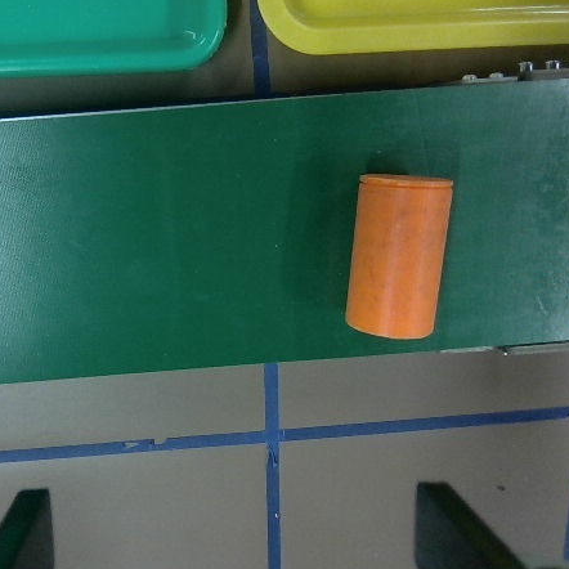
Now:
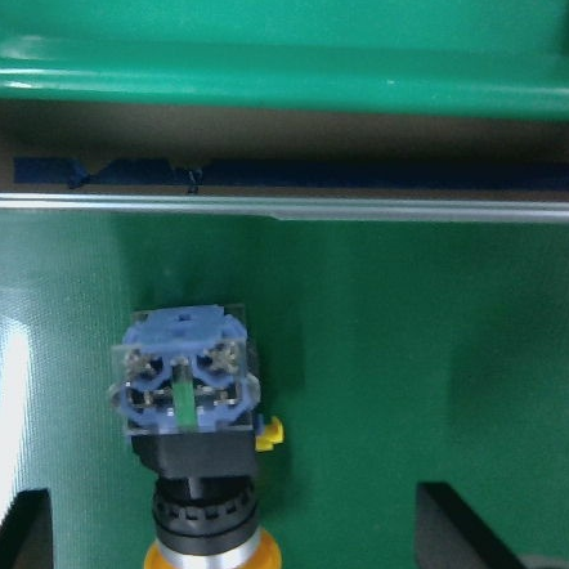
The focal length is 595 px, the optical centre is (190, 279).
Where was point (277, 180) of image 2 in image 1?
hidden
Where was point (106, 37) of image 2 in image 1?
out of view
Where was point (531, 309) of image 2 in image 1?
[126, 162]
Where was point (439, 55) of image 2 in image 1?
[103, 43]
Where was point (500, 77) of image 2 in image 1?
[129, 51]
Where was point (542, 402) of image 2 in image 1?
[146, 212]
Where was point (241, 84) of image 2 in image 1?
out of view
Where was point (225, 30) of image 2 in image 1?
out of view
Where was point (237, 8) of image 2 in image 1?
out of view
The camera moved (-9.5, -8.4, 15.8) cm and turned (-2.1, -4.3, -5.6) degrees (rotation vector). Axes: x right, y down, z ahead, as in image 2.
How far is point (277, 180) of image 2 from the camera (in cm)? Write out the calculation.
Same point in image 1: hidden, so can't triangulate
Depth by eye ≈ 22.0 cm
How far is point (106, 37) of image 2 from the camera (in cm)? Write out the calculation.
Same point in image 1: out of view, so can't triangulate
Depth by eye ≈ 20.8 cm
